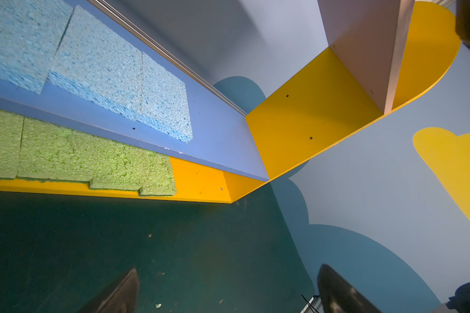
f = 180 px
If a person nudged the green sponge seen at (x=61, y=153) into line with the gripper, toward which side of the image would they nudge it? -> right
Could you check if the green sponge seen at (x=61, y=153) is to the left or right of the blue board seen at (x=222, y=147) in this image? -> left
After the gripper moves 0.2 m in its pointing direction, are the fingertips short of the point level with the green sponge seen at (x=61, y=153)? (Y/N) -> N.
